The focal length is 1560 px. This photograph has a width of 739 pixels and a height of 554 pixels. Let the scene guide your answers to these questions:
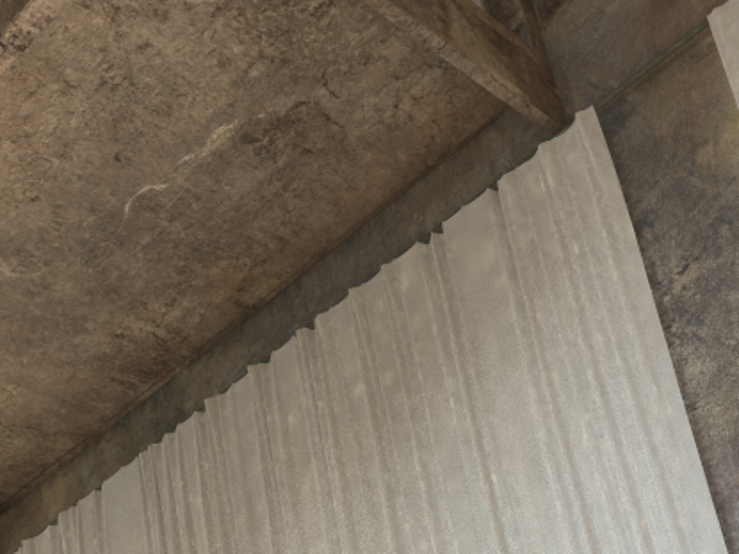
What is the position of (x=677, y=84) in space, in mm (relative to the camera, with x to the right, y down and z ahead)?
(2124, -1290, 11252)

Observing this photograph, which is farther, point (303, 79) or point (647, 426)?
point (303, 79)

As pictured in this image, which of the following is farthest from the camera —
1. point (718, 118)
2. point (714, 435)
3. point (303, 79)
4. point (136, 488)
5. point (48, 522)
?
point (48, 522)

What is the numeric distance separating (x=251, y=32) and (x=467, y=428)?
3.07m

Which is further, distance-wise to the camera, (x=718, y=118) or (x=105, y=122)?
(x=105, y=122)

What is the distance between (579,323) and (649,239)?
0.74m

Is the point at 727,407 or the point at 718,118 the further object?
the point at 718,118

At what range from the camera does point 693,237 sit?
10.6 meters

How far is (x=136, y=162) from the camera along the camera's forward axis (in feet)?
40.2

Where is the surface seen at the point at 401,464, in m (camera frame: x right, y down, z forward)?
(0.23, 1.35, 11.55)

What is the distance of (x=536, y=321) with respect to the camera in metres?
11.2

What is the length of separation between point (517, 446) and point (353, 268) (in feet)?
9.24

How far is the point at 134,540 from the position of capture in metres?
13.6

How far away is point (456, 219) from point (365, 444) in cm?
181

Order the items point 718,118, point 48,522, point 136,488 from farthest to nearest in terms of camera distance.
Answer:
point 48,522, point 136,488, point 718,118

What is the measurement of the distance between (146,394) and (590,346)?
523cm

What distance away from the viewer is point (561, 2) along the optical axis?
489 inches

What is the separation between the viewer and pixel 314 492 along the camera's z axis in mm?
12186

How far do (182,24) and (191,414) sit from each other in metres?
3.89

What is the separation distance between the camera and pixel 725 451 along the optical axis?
976 cm

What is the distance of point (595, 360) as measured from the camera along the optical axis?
34.8 feet

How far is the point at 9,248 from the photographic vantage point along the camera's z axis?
12.8m

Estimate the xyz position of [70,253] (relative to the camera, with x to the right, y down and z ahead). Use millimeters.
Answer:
(-2364, -154, 12918)
